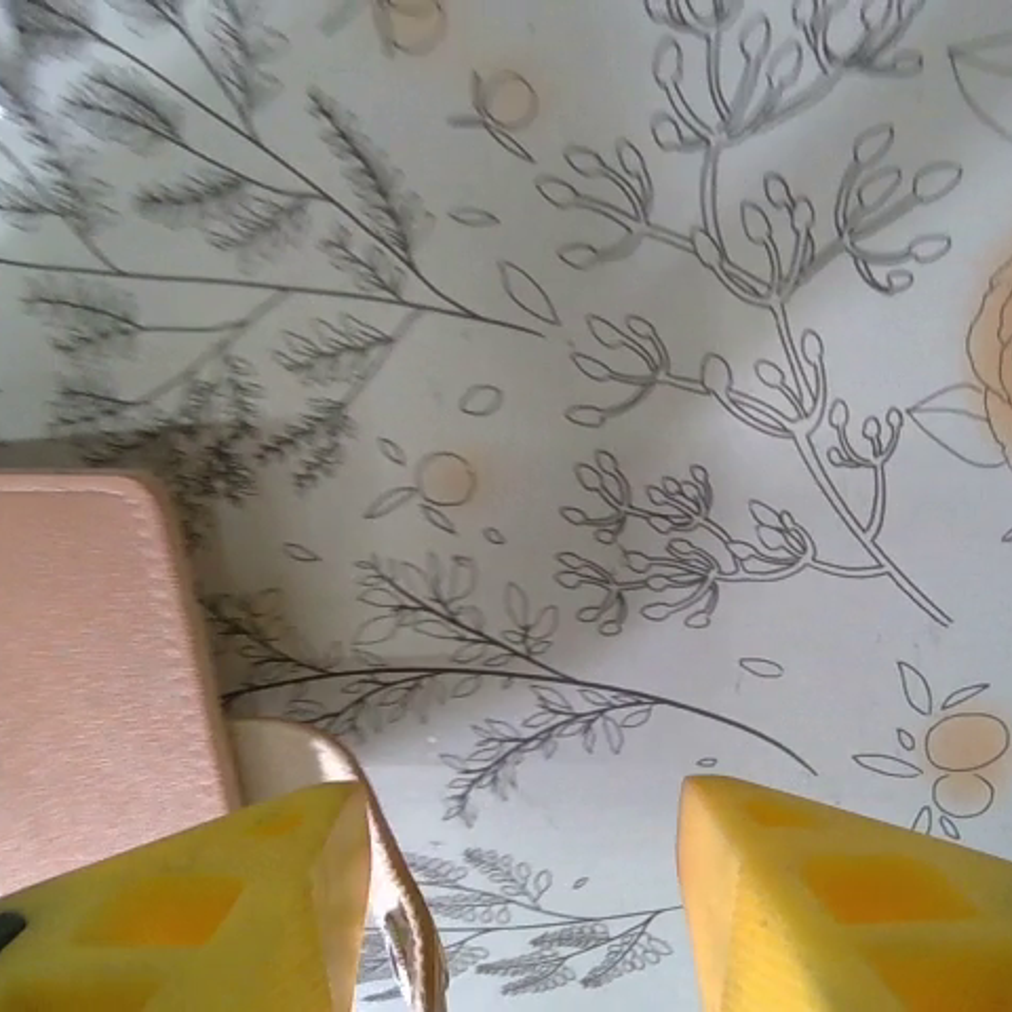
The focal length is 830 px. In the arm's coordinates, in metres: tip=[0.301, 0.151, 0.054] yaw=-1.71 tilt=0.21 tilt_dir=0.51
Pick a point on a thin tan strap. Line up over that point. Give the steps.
Thin tan strap: pixel (285, 757)
Where the gripper would land: (555, 649)
Gap right in the image ≈ -0.048 m
Gap up in the image ≈ -0.021 m
Image right, in the arm's axes = (cos(yaw), sin(yaw)) = (cos(-1.71), sin(-1.71)) = (-0.139, -0.990)
Image up, in the arm's axes = (-sin(yaw), cos(yaw)) = (0.990, -0.139)
Move = gap right * image right + gap up * image up = -0.048 * (-0.139, -0.990) + (-0.021) * (0.990, -0.139) = (-0.014, 0.050) m
Goal = tip + move = (0.301, 0.151) + (-0.014, 0.050) = (0.287, 0.201) m
Distance to move = sqrt((-0.014)^2 + 0.050^2) = 0.052 m
Lined up to begin with (within 0.02 m)? 0.052 >= 0.02, so no
